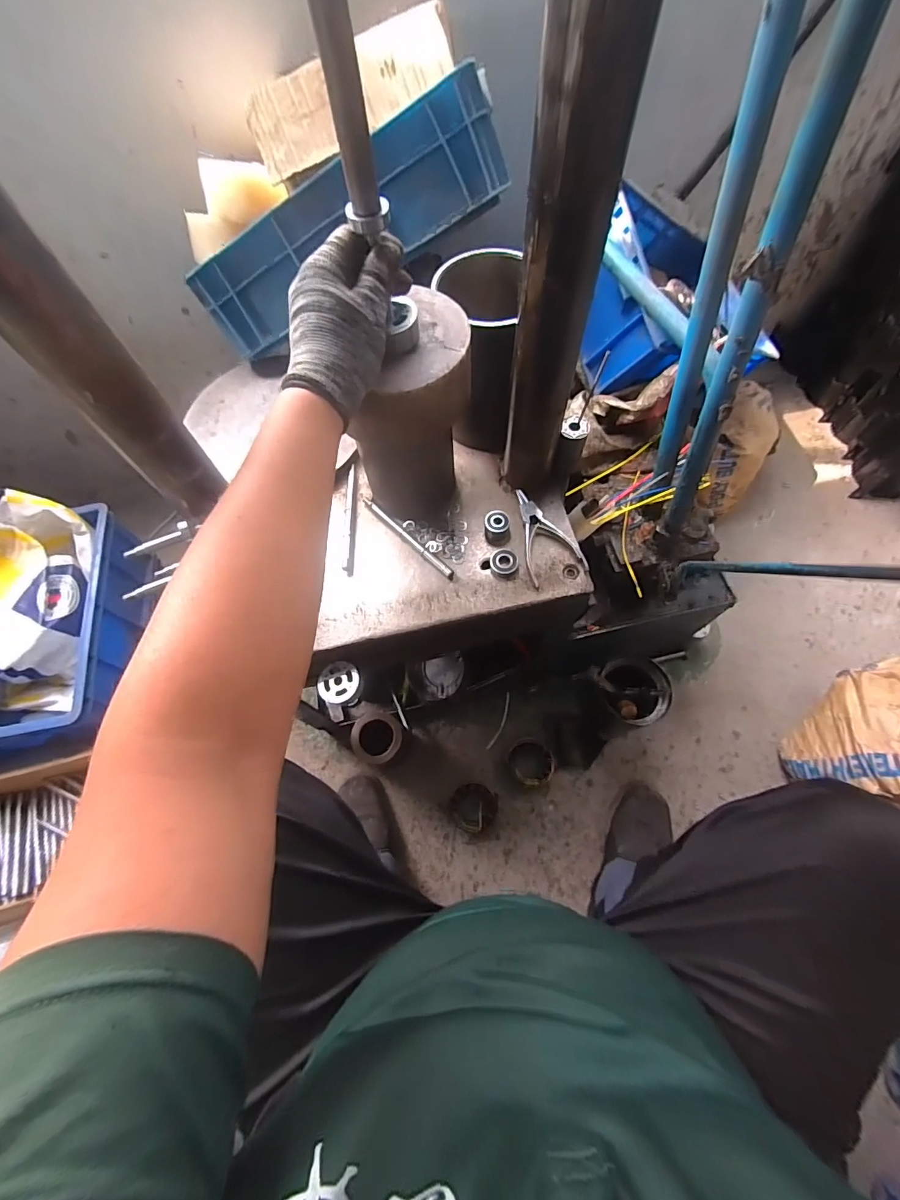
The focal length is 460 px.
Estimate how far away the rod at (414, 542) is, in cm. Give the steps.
Edge pixels: (365, 502), (453, 577)
True size parallel to the image plane ≈ 14.6 cm
Size in pixels = √((453 - 365)² + (577 - 502)²) = 116 px
Distance = focal length × true size / size in pixels = 460 × 14.6 / 116 = 57.9 cm
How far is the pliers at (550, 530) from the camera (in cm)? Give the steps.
Edge pixels: (517, 489), (585, 571)
True size parallel to the image plane ≈ 13.3 cm
Size in pixels = √((585 - 517)² + (571 - 489)²) = 107 px
Distance = focal length × true size / size in pixels = 460 × 13.3 / 107 = 57.2 cm
